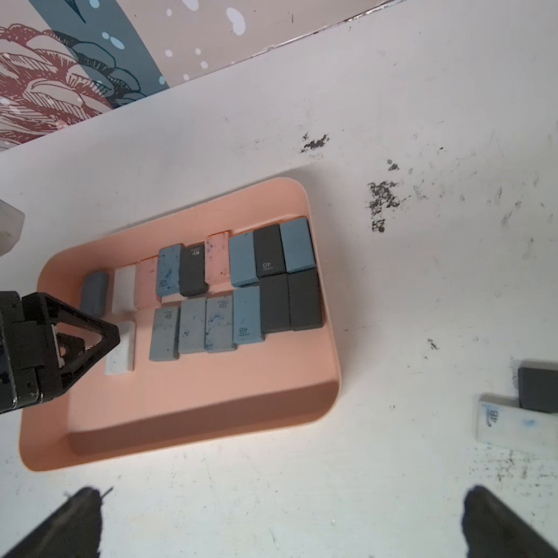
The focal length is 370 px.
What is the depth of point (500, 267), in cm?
27.3
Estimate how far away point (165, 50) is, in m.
0.442
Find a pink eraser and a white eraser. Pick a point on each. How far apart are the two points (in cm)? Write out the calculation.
Pink eraser: pixel (218, 257), depth ≈ 33.6 cm
White eraser: pixel (518, 429), depth ≈ 23.1 cm
Offset in the image plane ≈ 23.7 cm
Depth offset = 33.6 − 23.1 = 10.5 cm
Distance = √(offset in the image plane² + depth offset²) = √(23.7² + 10.5²) = 25.9 cm
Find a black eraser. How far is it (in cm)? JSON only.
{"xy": [554, 391], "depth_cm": 23.2}
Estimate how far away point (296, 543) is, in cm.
25.5
